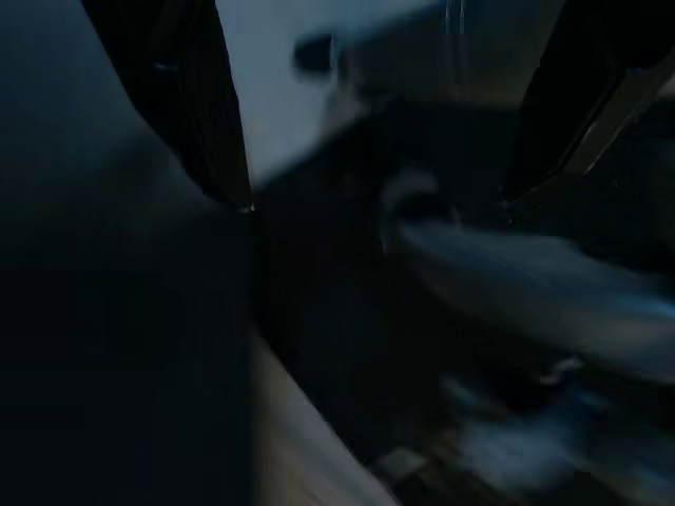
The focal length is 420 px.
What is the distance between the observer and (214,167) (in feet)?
0.287

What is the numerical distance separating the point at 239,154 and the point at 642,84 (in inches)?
3.05

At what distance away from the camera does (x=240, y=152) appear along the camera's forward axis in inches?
3.87

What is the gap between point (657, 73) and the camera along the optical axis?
64mm

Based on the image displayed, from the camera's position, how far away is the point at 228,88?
0.081 meters

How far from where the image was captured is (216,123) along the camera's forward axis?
81mm

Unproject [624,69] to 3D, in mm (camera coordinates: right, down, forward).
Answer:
(46, -30, 67)

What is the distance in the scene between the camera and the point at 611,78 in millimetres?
69

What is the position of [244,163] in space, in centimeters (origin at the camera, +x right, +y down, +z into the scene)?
(-2.3, -2.3, 10.2)

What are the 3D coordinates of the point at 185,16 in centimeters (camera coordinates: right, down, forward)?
(-2.3, -3.7, 6.3)

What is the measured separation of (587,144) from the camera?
0.078m

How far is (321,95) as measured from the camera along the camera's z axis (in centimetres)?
77.3

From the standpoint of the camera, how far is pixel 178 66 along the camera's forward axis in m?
0.066
